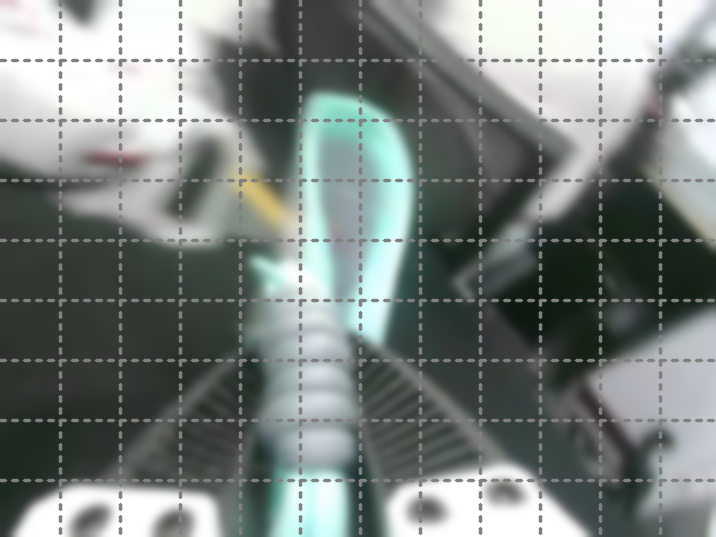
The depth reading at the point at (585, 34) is 0.54 m.
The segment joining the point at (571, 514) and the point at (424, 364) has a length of 0.17 m.
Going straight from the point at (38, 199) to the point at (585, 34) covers 0.54 m.
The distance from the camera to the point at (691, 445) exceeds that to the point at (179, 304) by 1.11 m.
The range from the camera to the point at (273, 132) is 0.54 m.
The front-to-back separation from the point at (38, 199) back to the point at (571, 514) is 0.06 m.
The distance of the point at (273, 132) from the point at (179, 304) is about 0.25 m.
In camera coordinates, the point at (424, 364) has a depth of 0.44 m.
